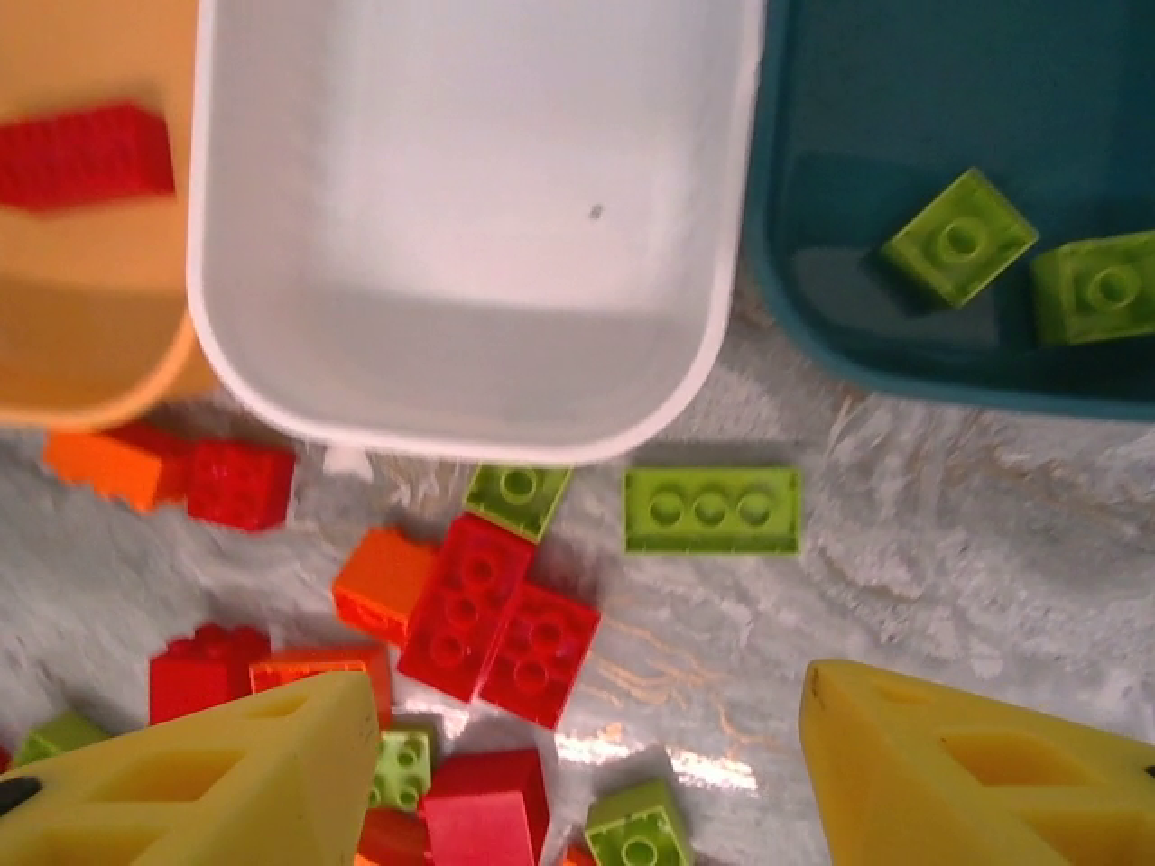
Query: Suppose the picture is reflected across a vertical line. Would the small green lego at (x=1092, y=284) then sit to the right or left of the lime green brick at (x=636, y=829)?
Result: left
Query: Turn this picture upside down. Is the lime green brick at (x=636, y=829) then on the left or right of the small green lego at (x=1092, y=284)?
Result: right
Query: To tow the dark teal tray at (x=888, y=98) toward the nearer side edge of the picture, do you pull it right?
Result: yes
